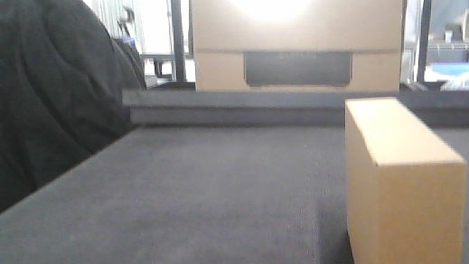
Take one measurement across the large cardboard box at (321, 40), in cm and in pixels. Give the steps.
Physical size: about 46.2 cm
Edges: (193, 40), (401, 40)
Size in pixels = 401 - 193 = 208 px
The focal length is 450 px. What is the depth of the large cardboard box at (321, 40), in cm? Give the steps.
Depth = focal length * physical size / size in pixels = 450 * 46.2 / 208 = 100.0 cm
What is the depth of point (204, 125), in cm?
103.3
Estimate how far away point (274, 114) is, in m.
1.017
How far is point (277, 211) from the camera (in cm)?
57.3
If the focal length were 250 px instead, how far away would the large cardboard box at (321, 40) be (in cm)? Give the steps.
Depth = focal length * physical size / size in pixels = 250 * 46.2 / 208 = 55.5 cm
